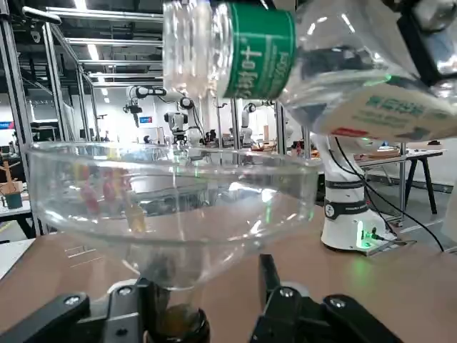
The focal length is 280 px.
Quick one: depth of the funnel at (168,207)? Round it.
Answer:
Looks like 10 cm.
Seen from my wrist camera, is the funnel at (168,207) above or below my line, and how far? Round it.
Answer:
5 cm up in the wrist view.
Is the funnel at (168,207) located on the left relative to the gripper in this image?
Answer:
yes
